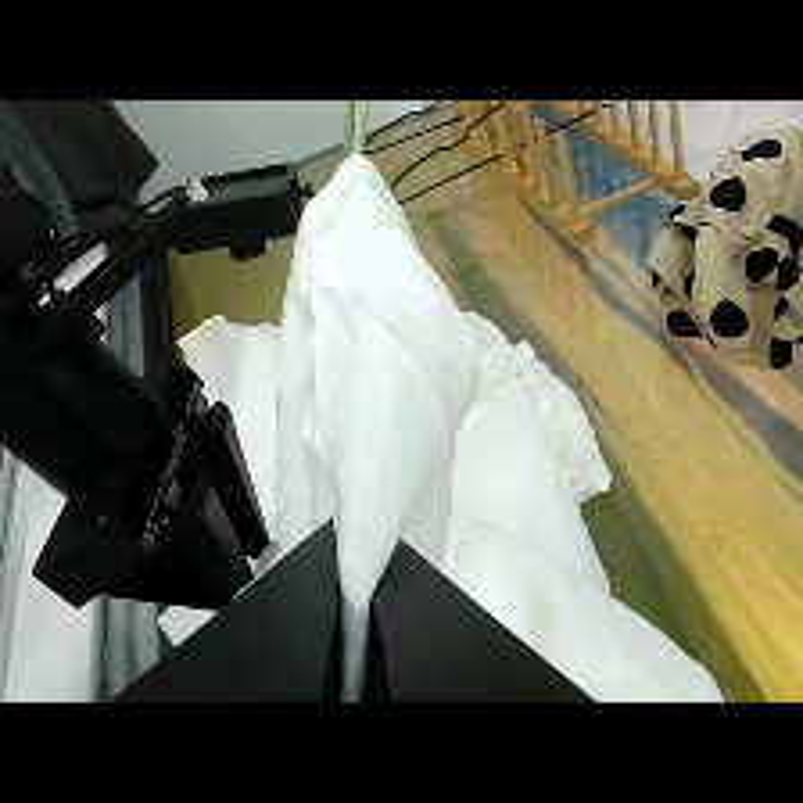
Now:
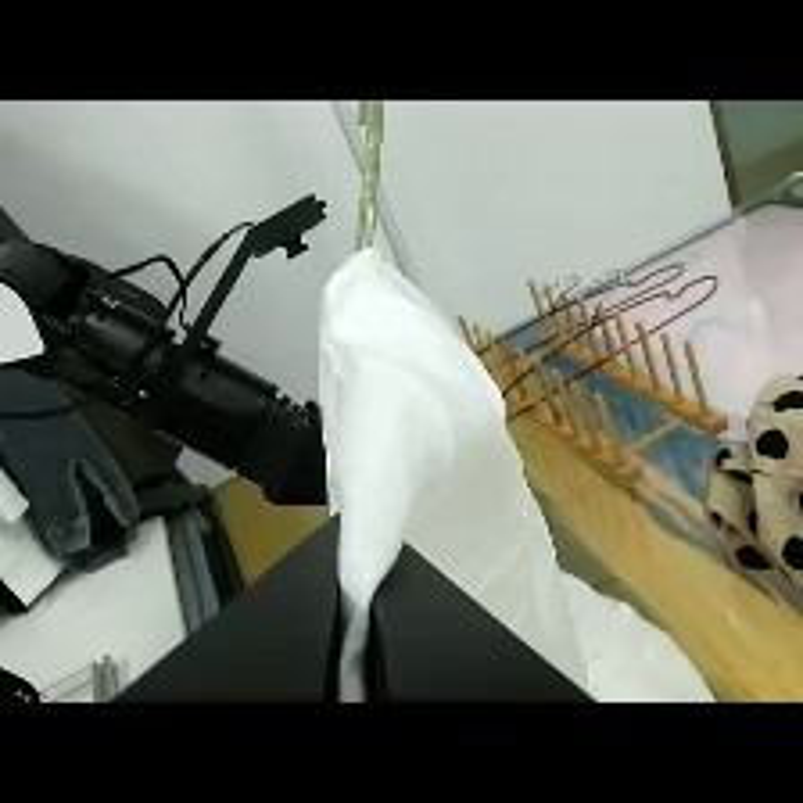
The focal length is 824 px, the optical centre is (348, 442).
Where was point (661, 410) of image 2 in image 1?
[633, 168]
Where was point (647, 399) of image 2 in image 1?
[618, 154]
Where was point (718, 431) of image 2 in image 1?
[689, 197]
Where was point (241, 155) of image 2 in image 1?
out of view
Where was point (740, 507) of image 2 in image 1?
[680, 265]
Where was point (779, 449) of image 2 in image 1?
[736, 202]
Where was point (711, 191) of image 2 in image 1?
out of view
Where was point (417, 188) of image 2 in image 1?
out of view
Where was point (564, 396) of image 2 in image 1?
[535, 147]
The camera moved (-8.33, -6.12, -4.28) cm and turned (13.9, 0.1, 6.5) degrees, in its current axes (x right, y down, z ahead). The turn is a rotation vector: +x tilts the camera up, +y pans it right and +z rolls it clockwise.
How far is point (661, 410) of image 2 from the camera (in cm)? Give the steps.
Same point in image 1: (633, 168)
Lens distortion: small
With the camera's turn undone = (633, 168) rotated by (-13.9, -0.1, -6.5) degrees = (596, 349)
Parallax in x = 596 - 661 = -65 px
Pixels from centre = 596 - 348 = 248 px
Depth = (focal length · move right - pixels from centre · move ahead) / parallax = (824 · (-8.33) - 248 · (-4.28)) / (-65) = (-6863.92 - (-1061.44)) / (-65) = -5802.48 / (-65) = 89.3 cm
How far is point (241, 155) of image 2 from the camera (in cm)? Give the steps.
Same point in image 1: out of view, so can't triangulate
Depth by eye ≈ 104.9 cm
